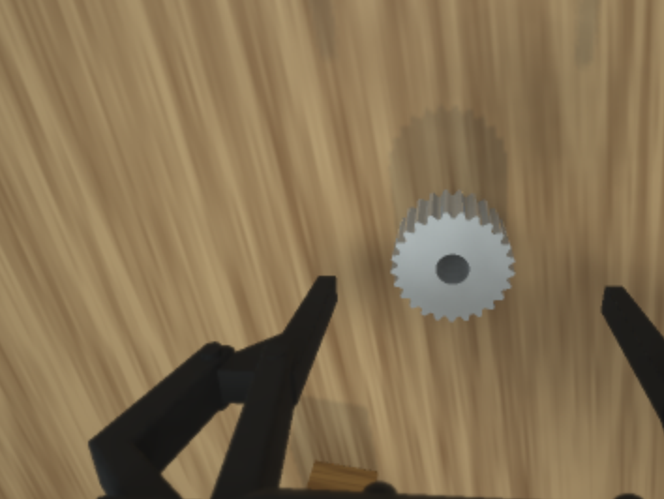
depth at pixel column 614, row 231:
0.17 m
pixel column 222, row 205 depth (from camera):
0.20 m
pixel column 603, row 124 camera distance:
0.15 m
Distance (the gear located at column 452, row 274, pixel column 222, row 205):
0.10 m
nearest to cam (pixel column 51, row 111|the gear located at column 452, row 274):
The gear located at column 452, row 274
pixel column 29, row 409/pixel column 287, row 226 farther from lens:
Pixel column 29, row 409
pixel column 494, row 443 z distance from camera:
0.23 m
